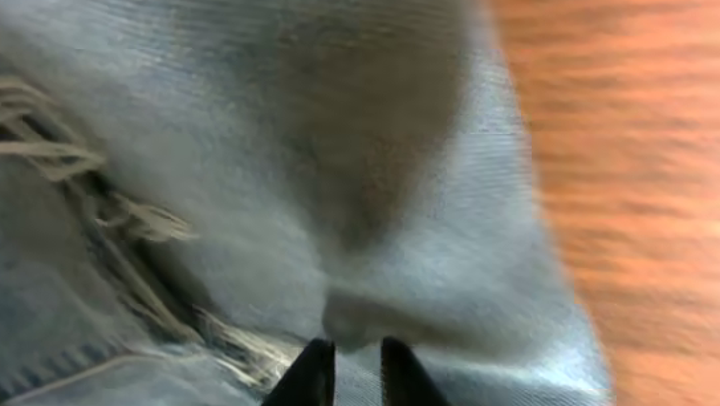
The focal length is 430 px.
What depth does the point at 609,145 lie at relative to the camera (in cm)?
6.3

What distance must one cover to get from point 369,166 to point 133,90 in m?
0.048

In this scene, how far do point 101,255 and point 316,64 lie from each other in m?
0.079

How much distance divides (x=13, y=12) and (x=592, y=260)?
0.114 metres

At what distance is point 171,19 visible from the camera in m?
0.072

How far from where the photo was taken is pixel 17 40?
8.3 cm

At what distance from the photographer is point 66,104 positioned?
8.9 centimetres

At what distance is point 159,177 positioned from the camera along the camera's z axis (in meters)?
0.092

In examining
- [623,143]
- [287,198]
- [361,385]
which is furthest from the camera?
[361,385]

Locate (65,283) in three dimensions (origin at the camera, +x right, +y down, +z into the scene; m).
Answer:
(-0.081, 0.022, 0.117)

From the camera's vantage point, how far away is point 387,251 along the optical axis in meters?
0.083

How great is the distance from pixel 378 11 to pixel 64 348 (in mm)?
137

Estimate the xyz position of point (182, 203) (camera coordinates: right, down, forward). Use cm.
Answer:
(-3.9, 0.0, 9.4)

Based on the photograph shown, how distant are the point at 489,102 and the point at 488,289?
0.116 feet

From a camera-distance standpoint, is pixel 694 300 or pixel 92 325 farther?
pixel 92 325

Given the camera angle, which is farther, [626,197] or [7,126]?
[7,126]

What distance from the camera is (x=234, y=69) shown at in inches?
2.91

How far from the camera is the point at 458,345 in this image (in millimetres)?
89

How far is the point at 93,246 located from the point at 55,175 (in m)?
0.019

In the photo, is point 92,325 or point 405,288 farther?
point 92,325

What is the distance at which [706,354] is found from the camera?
74 millimetres

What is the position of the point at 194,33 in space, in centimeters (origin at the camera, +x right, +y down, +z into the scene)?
(-2.8, -2.9, 7.2)

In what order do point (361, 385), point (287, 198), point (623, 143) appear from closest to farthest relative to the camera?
point (623, 143)
point (287, 198)
point (361, 385)
